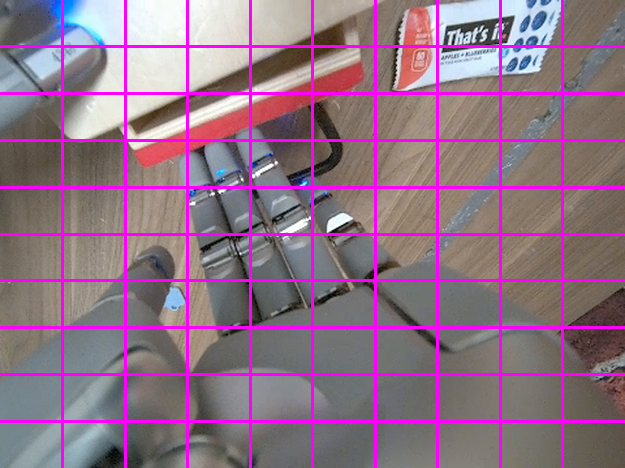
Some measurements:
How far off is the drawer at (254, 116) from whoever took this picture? 13.6 centimeters
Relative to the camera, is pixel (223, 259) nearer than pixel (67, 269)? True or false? True
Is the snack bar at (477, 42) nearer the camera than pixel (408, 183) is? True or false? True
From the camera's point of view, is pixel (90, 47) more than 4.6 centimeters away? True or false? True
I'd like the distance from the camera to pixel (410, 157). 27.4 centimeters
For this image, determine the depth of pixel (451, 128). 26.5 centimeters
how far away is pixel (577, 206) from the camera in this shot 33.3 centimeters
